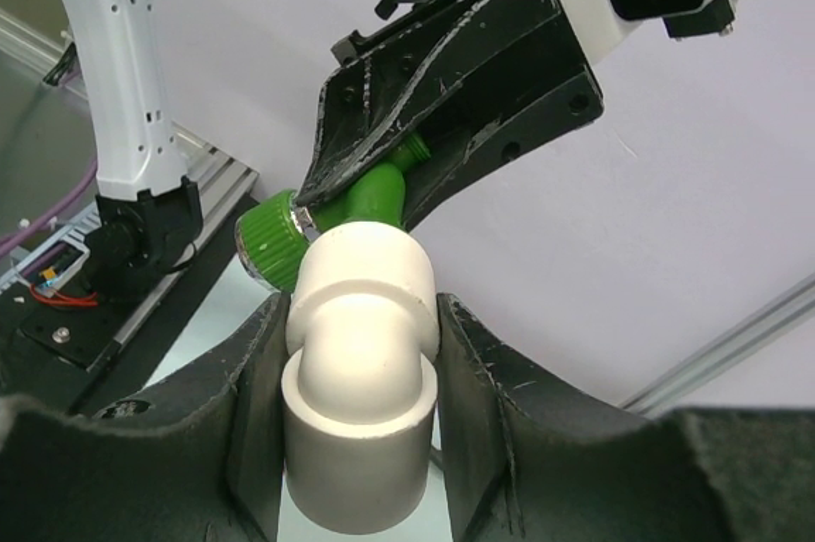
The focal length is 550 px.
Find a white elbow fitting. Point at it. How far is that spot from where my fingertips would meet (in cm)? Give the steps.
Where the fingertips would meet: at (364, 304), depth ≈ 14.9 cm
White elbow fitting: at (358, 380), depth ≈ 11.2 cm
Ahead = object depth - fingertip depth = 11.2 - 14.9 = -3.7 cm
Right of the fingertips ≈ -0.1 cm
Down from the fingertips ≈ 1.1 cm
Total distance = sqrt(ahead^2 + right^2 + down^2) = sqrt((-3.7)^2 + (-0.1)^2 + 1.1^2) = 3.9 cm
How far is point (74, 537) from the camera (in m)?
0.044
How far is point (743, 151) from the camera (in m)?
0.671
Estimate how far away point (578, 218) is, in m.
0.765
